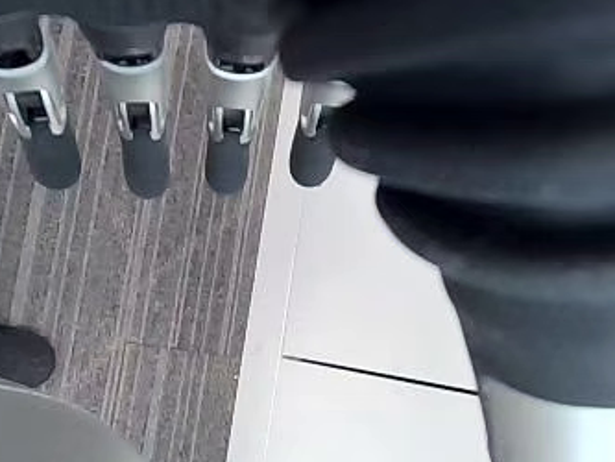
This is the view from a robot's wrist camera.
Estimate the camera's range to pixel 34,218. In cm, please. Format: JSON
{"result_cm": 54.2}
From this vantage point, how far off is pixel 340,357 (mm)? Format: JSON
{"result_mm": 564}
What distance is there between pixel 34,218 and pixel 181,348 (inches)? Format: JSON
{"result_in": 8.5}
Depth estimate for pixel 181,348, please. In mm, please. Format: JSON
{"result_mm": 634}
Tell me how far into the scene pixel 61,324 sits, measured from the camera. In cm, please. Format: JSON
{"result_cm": 55.8}
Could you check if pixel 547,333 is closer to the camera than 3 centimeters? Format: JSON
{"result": false}
